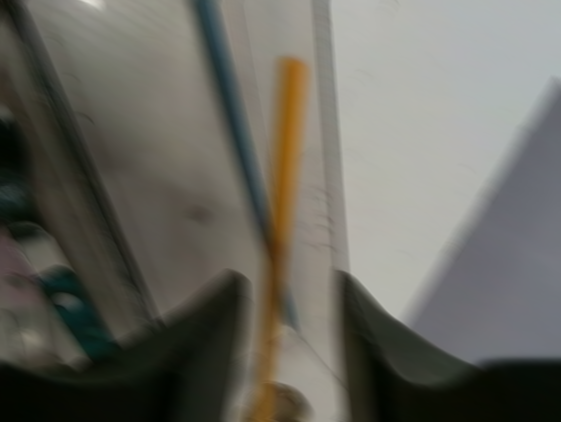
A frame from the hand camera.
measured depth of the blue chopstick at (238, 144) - 8 inches.
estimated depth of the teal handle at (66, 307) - 7 inches.
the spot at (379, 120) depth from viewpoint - 9 inches.
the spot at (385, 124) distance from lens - 10 inches.
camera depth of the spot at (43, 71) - 6 inches.
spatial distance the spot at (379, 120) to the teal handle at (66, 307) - 7 inches.
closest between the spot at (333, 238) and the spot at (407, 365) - The spot at (407, 365).
